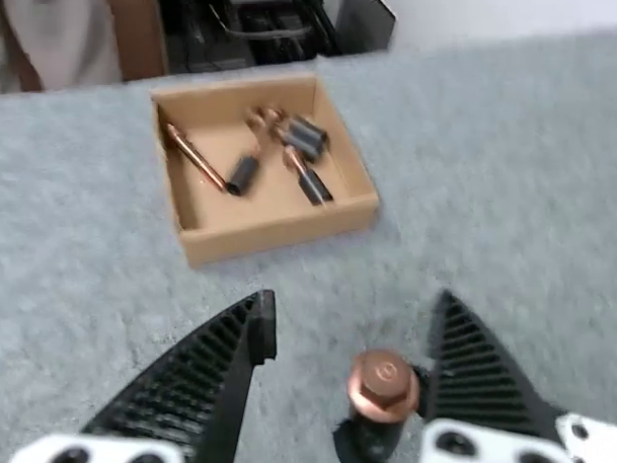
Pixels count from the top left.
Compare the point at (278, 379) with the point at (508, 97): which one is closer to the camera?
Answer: point at (278, 379)
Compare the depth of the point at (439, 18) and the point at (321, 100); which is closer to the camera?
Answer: point at (321, 100)
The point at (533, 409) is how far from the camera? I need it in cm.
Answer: 8.6
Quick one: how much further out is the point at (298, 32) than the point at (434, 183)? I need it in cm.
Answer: 124.8
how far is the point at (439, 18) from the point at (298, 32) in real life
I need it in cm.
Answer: 70.5
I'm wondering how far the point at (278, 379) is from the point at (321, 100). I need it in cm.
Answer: 26.8
